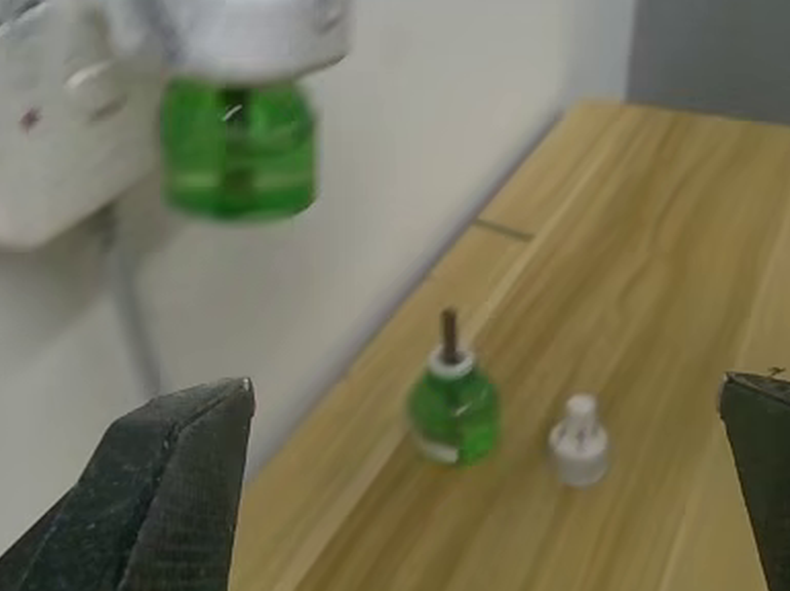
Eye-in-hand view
I need the width of the white cap. A rough figure will do.
Answer:
27 millimetres
How far back from the lens is the white cap? A rough figure will do.
Answer:
359 millimetres
